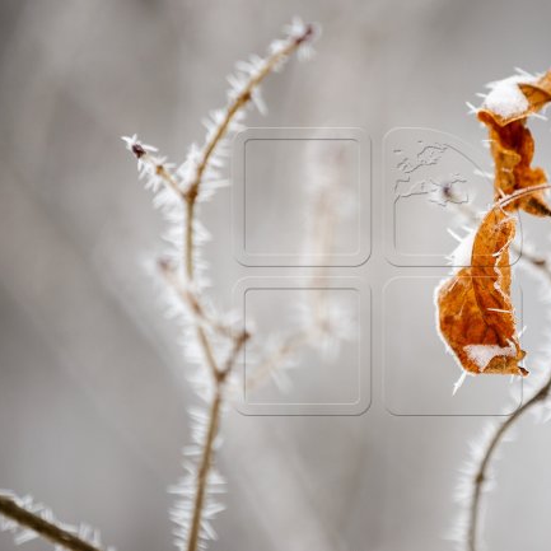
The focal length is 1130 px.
What's the distance from my viewpoint to the dried brown leaf at (482,303)? Roughly is fine. Answer in a sentence.
Answer: The camera is separated from the dried brown leaf at (482,303) by 29 cm.
What's the depth of pixel (532,97) in this frame? Roughly is fine. Answer in a sentence.
Answer: From the viewpoint of this photo, pixel (532,97) is 29 cm away.
Would pixel (230,340) be more than 10 cm from the camera in this shot?
Answer: yes
